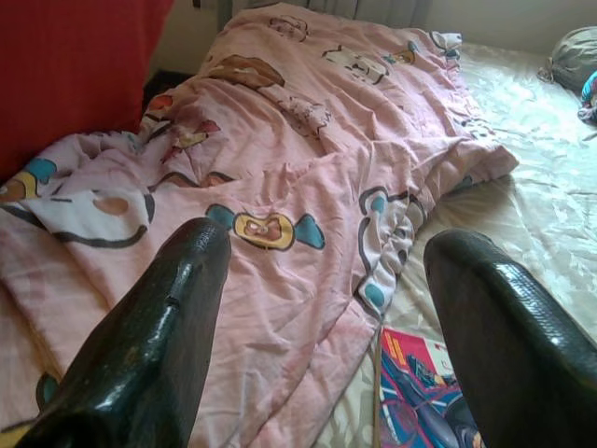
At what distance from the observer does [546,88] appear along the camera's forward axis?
115.0 cm

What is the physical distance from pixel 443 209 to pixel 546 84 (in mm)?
869

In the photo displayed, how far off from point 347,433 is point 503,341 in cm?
33.6

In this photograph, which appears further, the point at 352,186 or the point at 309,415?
the point at 352,186

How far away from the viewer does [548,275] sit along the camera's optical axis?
565mm

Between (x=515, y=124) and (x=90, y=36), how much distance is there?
3.088 feet

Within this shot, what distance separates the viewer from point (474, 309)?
0.249 feet

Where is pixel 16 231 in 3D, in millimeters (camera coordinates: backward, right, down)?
(-309, -237, 7)

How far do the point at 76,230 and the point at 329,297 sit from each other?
0.260 meters

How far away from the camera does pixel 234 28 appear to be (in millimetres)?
1068

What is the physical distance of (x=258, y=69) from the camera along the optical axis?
854 mm

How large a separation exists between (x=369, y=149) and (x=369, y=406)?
1.190 feet

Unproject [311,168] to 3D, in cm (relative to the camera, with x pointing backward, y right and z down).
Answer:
(-53.4, 1.5, -7.9)

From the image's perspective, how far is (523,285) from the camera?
2.68 inches

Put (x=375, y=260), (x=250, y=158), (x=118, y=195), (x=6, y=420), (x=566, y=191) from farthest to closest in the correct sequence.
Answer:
(x=566, y=191), (x=250, y=158), (x=375, y=260), (x=118, y=195), (x=6, y=420)

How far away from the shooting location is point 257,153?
0.610m

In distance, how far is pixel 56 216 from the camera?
1.081ft

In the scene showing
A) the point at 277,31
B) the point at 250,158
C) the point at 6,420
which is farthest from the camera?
the point at 277,31

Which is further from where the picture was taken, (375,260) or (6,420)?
(375,260)

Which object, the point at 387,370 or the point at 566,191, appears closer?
the point at 387,370

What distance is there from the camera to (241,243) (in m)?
0.420

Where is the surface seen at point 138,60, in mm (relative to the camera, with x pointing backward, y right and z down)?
(-566, -247, -250)

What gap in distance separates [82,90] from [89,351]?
52.4 cm
